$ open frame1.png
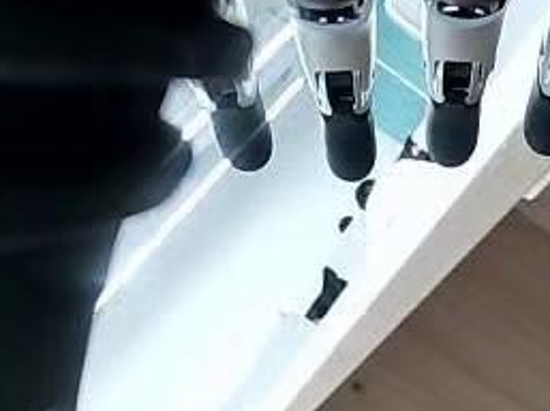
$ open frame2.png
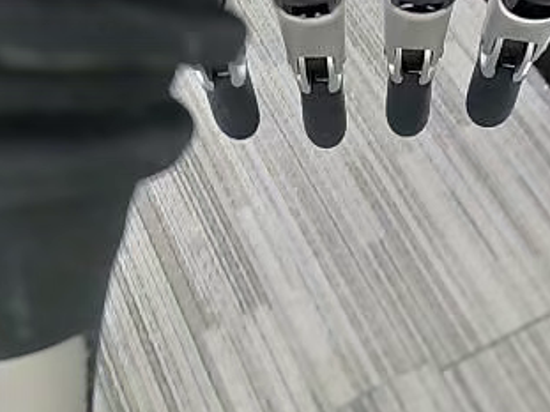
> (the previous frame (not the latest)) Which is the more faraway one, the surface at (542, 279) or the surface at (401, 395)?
the surface at (542, 279)
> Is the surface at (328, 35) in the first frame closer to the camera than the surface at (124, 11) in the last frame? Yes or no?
no
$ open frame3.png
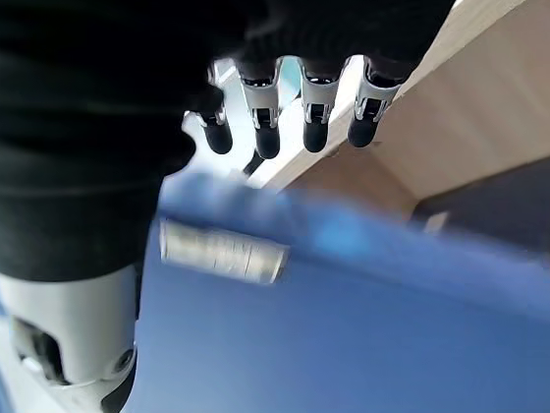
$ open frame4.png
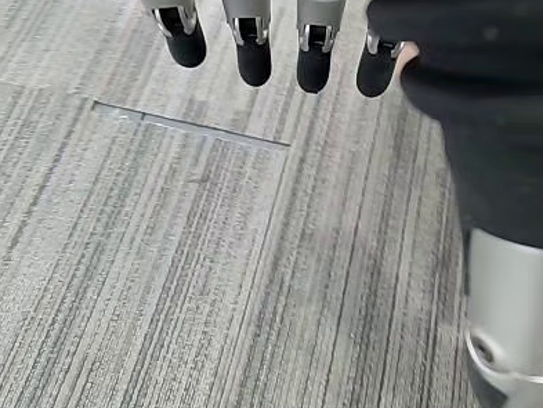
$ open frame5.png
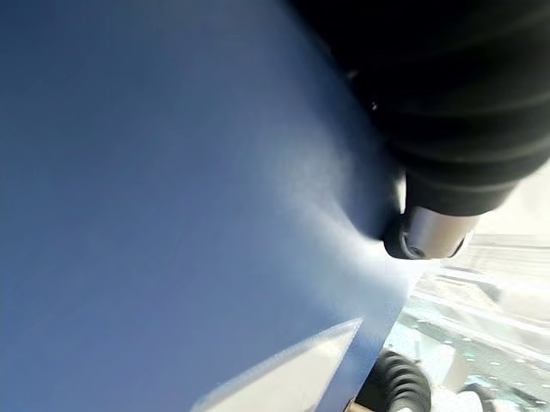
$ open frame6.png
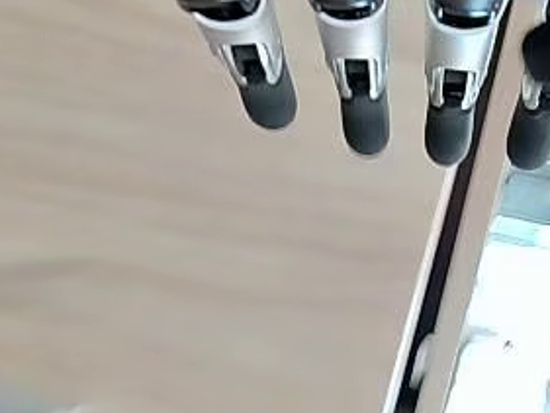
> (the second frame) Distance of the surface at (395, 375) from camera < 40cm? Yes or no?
no
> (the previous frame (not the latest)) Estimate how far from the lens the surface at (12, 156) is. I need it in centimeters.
4.2cm
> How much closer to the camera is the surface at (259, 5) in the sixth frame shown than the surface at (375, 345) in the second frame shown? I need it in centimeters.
49.6cm
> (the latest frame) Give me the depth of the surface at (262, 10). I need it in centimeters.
14.9cm
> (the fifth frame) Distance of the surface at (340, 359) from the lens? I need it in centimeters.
13.5cm
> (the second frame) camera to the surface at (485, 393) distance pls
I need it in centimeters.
60.9cm
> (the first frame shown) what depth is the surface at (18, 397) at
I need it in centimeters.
6.6cm
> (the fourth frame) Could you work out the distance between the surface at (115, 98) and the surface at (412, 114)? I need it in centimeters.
45.3cm
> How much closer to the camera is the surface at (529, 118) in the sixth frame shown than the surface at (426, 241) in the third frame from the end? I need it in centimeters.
41.2cm
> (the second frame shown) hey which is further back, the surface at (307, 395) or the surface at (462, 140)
the surface at (462, 140)
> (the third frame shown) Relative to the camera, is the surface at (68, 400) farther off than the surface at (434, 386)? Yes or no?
no
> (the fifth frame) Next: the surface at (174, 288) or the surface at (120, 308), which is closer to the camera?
the surface at (120, 308)
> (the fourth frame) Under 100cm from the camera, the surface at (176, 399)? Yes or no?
yes
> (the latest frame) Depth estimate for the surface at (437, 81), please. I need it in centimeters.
16.8cm
